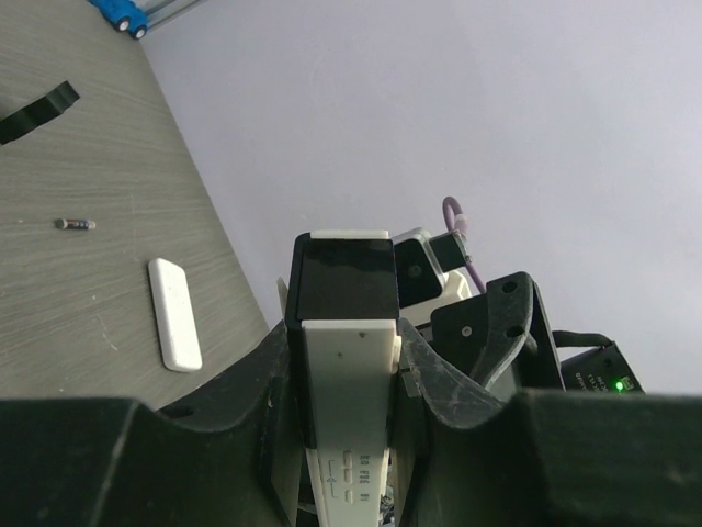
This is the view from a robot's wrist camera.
The front-to-back separation from point x=321, y=351 back to point x=90, y=374 is 311 millimetres.
The vector from point x=115, y=153 to point x=352, y=98 has a length of 387 millimetres.
From point x=476, y=301 to point x=321, y=351 it is 176 millimetres.
Compared with point x=115, y=153, point x=352, y=98 is farther from the lens by 205 millimetres.
Along the camera's viewing axis, point x=8, y=418 is 34 millimetres out.
The range from the camera to point x=476, y=301 is 258 millimetres.
The camera sees point x=457, y=412 at a depth of 73 millimetres.
